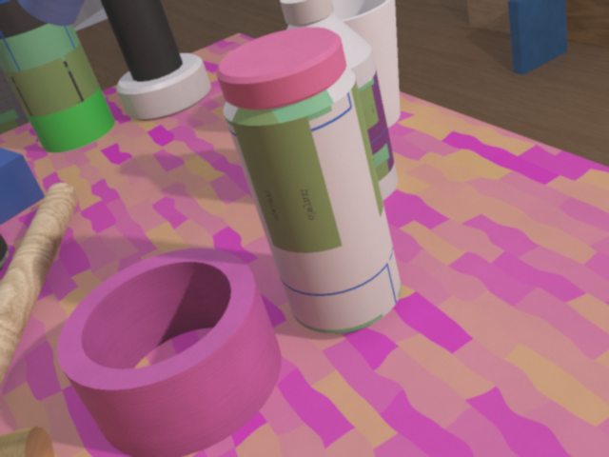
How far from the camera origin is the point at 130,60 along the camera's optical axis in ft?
2.168

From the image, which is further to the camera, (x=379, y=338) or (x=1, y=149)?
(x=1, y=149)

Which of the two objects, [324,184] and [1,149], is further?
[1,149]

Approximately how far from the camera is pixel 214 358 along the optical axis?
296mm

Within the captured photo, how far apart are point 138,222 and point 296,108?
0.262 metres

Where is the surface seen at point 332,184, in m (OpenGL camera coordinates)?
(0.012, 0.020, -0.301)

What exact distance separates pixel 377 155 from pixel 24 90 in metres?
0.375

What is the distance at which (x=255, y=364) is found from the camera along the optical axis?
0.319 m

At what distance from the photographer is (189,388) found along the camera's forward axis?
0.969ft

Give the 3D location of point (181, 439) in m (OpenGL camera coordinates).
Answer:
(-0.056, -0.096, -0.308)

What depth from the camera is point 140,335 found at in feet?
1.228

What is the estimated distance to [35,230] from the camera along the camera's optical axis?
0.483m

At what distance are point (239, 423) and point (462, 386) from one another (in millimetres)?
105

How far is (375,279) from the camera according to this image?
33.6 cm

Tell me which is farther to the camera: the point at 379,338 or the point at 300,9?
the point at 300,9

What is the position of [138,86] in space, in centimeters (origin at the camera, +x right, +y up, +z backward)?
(-16.2, 13.9, -66.3)

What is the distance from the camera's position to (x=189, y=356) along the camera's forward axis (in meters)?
0.296

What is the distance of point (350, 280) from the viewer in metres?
0.329

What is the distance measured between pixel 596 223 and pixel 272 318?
7.39 inches

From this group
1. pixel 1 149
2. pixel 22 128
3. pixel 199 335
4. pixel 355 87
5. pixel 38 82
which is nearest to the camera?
pixel 355 87

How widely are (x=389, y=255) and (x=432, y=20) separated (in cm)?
295.4

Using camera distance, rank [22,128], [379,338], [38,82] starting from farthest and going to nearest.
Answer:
1. [22,128]
2. [38,82]
3. [379,338]

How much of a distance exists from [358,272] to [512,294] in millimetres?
84
